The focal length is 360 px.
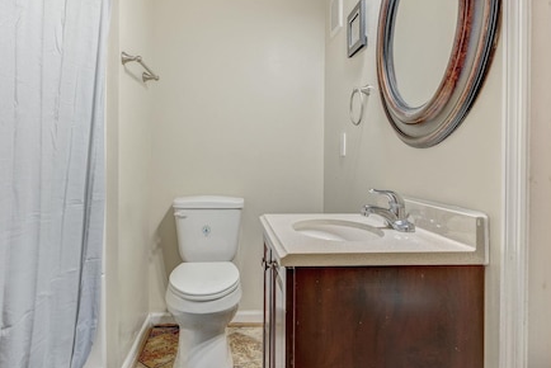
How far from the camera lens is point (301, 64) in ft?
7.81

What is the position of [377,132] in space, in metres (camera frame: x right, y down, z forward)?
(0.42, -0.22, 1.56)

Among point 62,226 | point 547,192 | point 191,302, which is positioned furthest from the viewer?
point 191,302

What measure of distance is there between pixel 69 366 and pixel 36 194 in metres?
0.70

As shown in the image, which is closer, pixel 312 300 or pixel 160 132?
pixel 312 300

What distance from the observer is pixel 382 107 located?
4.88 feet

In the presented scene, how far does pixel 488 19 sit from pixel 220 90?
5.44ft

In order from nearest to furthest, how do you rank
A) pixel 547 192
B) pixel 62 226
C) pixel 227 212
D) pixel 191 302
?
pixel 547 192 → pixel 62 226 → pixel 191 302 → pixel 227 212

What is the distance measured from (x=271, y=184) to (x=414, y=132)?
127 cm

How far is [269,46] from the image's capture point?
2336 mm

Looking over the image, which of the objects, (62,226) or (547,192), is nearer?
(547,192)

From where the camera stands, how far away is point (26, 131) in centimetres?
90

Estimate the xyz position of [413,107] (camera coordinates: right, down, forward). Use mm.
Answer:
(459, -264, 1254)

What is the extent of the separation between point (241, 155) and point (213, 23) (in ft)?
2.90

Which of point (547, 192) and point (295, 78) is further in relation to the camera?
point (295, 78)

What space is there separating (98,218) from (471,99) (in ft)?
4.37

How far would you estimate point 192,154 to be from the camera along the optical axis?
2317mm

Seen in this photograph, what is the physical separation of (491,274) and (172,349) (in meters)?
1.74

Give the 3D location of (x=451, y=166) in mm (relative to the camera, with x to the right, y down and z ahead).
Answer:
(506, -55, 1106)

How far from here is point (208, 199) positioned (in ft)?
7.14

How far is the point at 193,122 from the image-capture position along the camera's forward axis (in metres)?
2.30

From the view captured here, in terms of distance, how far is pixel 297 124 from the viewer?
2404 millimetres

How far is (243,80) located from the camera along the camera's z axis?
2325 mm
